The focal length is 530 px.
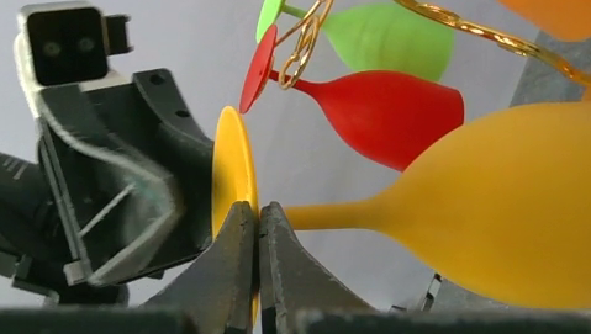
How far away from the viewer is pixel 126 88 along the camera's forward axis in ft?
0.92

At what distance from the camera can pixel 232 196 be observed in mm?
172

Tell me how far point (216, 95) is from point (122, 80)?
385 millimetres

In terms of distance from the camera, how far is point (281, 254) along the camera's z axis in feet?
0.34

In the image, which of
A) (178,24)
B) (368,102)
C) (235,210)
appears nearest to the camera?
(235,210)

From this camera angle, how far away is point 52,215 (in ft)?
1.03

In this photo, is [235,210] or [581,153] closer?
[235,210]

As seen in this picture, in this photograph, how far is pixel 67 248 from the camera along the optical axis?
32.9 cm

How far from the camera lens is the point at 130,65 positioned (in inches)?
25.80

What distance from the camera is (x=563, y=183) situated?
0.562 ft

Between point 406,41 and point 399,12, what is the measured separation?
27 mm

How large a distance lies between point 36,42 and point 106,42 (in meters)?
0.04

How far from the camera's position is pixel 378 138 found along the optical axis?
429mm

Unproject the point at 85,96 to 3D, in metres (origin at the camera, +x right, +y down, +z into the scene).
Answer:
(-0.103, -0.035, 0.255)

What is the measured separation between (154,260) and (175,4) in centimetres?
48.6

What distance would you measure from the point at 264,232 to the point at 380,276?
0.70 meters

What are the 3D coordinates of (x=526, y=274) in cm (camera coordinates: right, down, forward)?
(7.2, 3.4, 17.3)

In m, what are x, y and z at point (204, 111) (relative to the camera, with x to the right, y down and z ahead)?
(-0.119, -0.072, 0.686)

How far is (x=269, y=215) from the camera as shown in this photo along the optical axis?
0.425ft

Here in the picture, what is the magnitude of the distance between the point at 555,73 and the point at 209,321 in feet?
2.13

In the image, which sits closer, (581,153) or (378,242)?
(581,153)

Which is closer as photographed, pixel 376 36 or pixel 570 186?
pixel 570 186

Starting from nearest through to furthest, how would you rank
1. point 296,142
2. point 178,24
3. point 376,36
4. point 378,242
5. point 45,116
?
point 45,116
point 376,36
point 178,24
point 296,142
point 378,242
